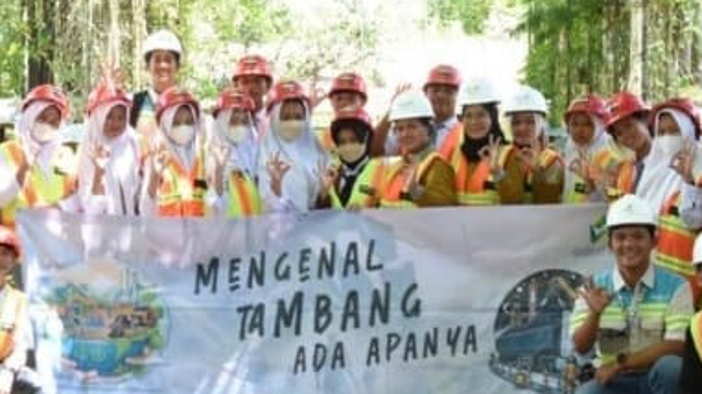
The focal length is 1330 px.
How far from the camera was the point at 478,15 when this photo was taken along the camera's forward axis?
4009 centimetres

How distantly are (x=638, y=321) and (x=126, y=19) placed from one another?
14.6 m

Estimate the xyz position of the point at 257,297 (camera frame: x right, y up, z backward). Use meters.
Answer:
(-0.49, -0.52, -6.92)

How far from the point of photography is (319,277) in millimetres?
6893

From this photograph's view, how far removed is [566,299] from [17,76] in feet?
24.5

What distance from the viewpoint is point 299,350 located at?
22.5 feet

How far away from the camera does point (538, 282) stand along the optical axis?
6.66m

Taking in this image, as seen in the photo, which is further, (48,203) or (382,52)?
(382,52)

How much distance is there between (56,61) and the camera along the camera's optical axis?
1469cm

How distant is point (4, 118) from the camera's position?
962 cm

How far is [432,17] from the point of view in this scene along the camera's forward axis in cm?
4367

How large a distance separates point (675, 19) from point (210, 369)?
427 inches

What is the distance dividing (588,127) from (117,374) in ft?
9.49

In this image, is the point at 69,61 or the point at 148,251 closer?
the point at 148,251

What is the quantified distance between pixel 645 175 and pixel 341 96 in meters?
1.72

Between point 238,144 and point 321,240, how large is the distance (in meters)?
0.74

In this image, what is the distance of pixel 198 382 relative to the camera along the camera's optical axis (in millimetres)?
6884

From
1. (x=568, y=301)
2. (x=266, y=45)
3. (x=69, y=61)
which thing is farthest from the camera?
(x=266, y=45)

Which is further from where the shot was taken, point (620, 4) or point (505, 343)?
point (620, 4)

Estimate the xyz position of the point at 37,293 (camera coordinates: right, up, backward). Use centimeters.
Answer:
(-165, -51, -697)

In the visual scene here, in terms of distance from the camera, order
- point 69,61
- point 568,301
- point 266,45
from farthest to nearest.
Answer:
point 266,45
point 69,61
point 568,301

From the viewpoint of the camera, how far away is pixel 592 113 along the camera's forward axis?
737 cm

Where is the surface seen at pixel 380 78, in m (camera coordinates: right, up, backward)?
(0.88, 3.56, -40.05)
